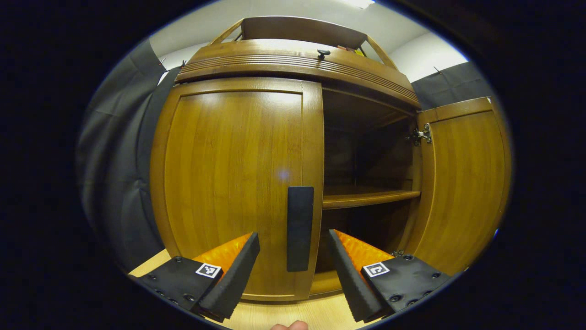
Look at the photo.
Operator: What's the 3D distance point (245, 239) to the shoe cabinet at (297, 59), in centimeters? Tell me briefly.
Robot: Straight-line distance, point (245, 239) to the shoe cabinet at (297, 59): 31.6 centimeters.
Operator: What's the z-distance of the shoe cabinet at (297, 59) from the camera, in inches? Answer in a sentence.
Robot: In camera coordinates, the shoe cabinet at (297, 59) has a depth of 7.8 inches.
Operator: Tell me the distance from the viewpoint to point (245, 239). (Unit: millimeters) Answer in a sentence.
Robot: Point (245, 239) is at a depth of 125 millimeters.
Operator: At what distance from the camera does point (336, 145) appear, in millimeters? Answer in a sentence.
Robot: The range from the camera to point (336, 145) is 553 millimeters.
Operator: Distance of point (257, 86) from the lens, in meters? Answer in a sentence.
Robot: The depth of point (257, 86) is 0.188 meters.
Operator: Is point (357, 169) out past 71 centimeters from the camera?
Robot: Nope
